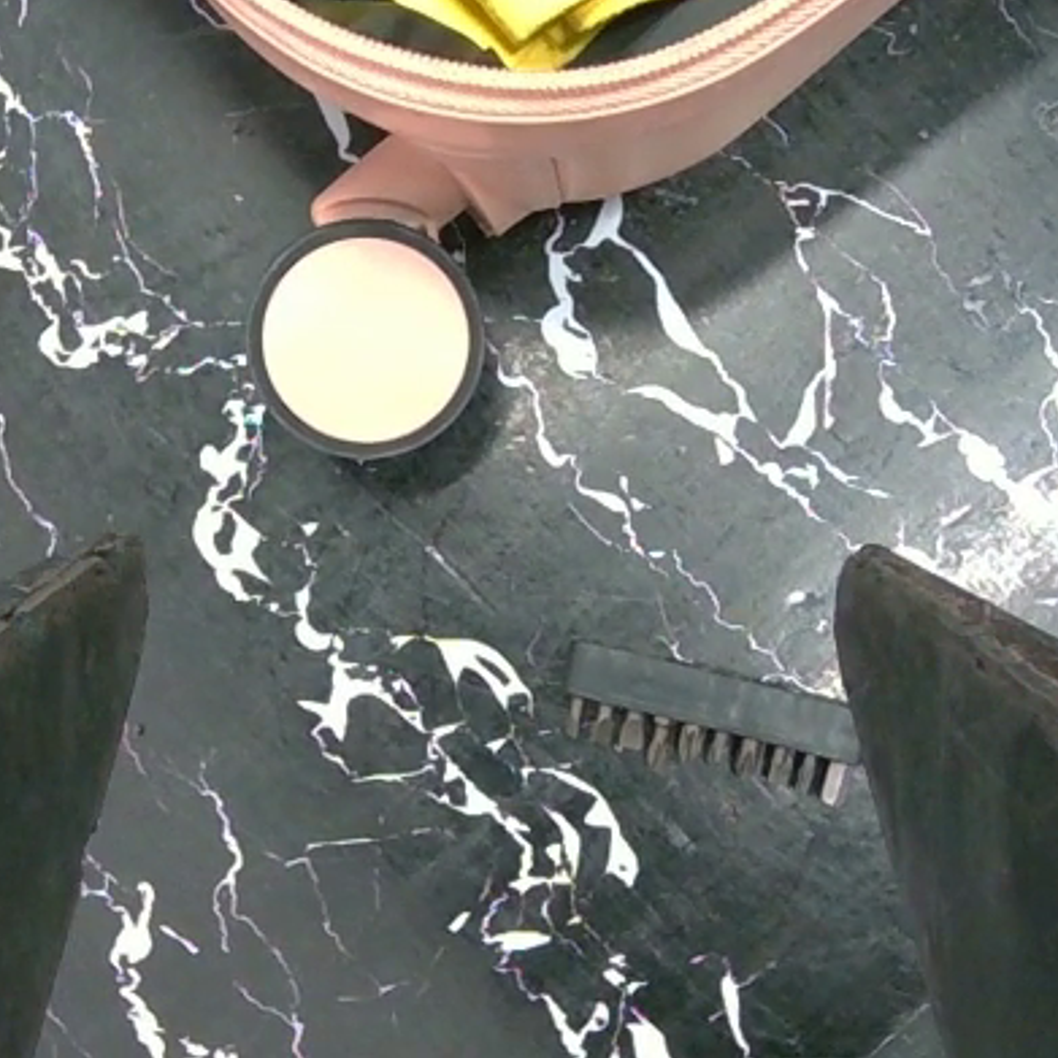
1. From which side should air be blown at the round wheel near (369, 331) to move it away from the photo's middle, right or left?
1: left
2: right
2
2. To get the round wheel near (369, 331) centred in the shot as soon as possible, should the camera turn right or left?
1: left
2: right
1
